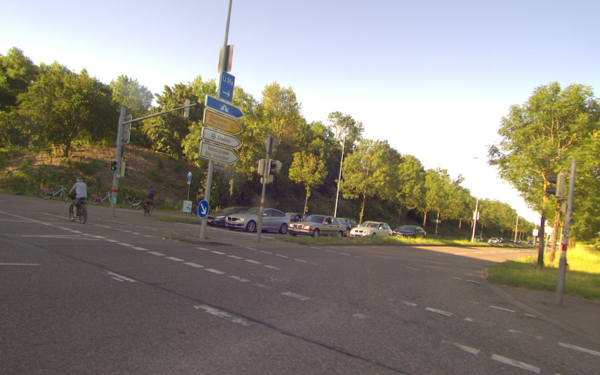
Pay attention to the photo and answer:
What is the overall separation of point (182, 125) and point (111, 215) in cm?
2471

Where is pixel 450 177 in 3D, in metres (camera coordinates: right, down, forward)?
(30.18, -1.77, 76.19)

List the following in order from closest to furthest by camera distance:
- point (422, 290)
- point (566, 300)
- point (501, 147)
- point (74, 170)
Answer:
point (422, 290)
point (566, 300)
point (501, 147)
point (74, 170)

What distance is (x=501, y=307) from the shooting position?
835cm

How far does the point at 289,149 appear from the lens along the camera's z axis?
179ft

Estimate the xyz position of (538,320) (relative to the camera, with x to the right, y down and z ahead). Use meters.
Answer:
(4.74, 2.55, 7.40)

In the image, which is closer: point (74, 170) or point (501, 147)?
point (501, 147)

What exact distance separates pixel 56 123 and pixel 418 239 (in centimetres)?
3264

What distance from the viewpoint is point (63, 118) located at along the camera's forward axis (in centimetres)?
3372

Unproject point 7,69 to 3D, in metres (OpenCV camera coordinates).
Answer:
(-32.39, -12.54, 44.09)

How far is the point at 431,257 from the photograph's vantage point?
19185 millimetres

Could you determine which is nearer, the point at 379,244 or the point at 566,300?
the point at 566,300

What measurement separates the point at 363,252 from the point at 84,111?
1191 inches

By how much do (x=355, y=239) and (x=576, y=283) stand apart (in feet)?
36.7

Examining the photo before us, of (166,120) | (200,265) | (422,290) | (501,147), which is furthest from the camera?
(166,120)

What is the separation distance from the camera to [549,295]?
10626 millimetres

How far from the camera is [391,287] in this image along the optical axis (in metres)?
9.05

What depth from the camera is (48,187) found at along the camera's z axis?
30.3m

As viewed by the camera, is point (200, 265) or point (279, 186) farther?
point (279, 186)

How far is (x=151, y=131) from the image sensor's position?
44.5 metres

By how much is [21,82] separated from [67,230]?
4265cm

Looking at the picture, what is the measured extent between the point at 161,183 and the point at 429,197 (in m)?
42.5

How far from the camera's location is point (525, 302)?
9312 millimetres
